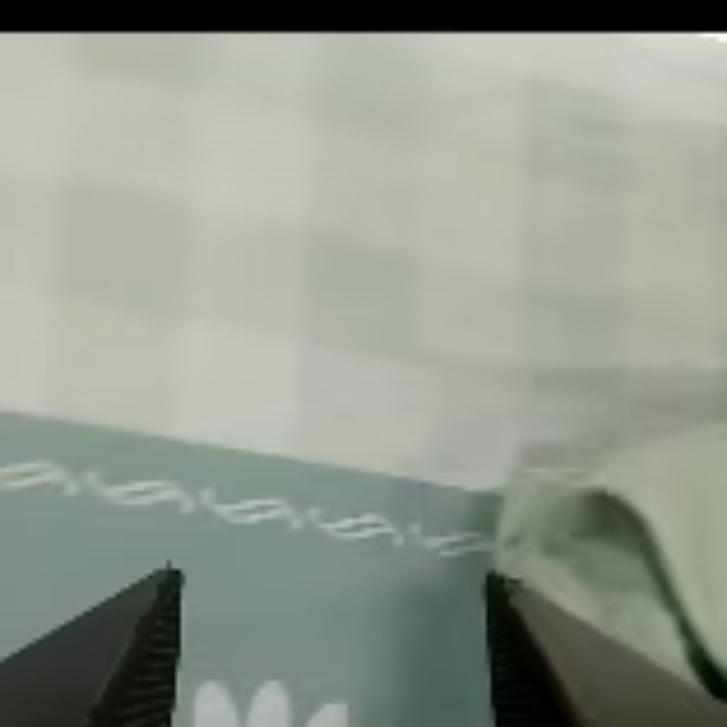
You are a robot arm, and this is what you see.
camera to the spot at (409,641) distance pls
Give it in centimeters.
34.8
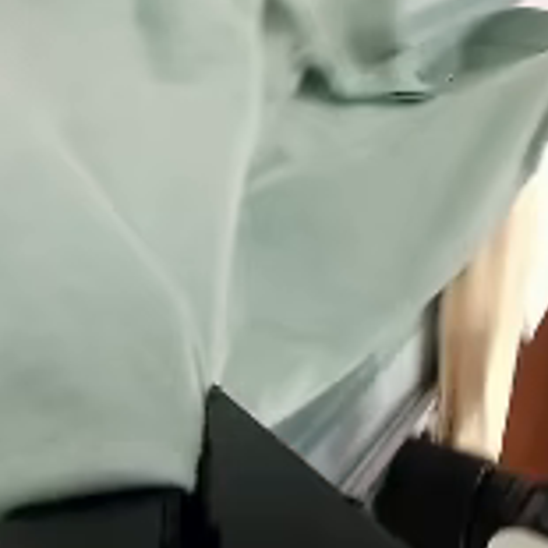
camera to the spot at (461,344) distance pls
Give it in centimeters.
73.5
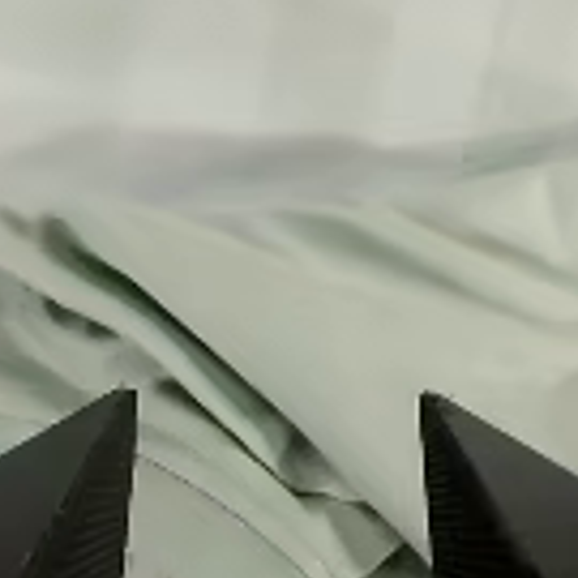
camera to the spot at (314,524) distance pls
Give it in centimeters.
32.1
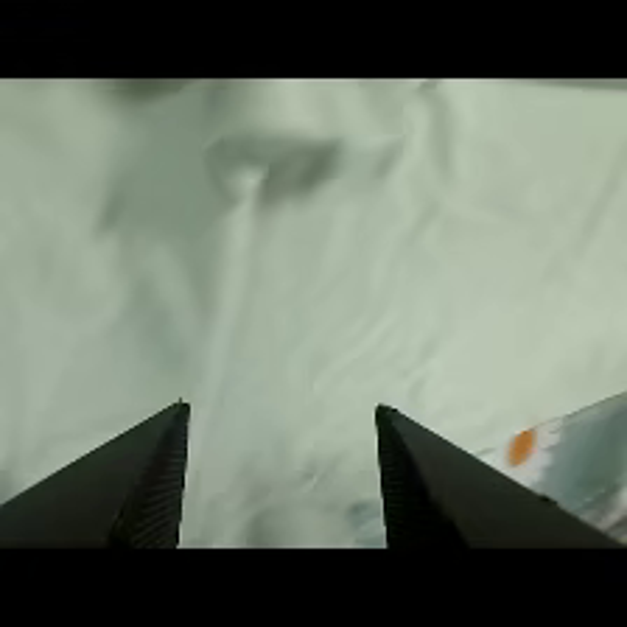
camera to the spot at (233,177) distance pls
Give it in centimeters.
31.0
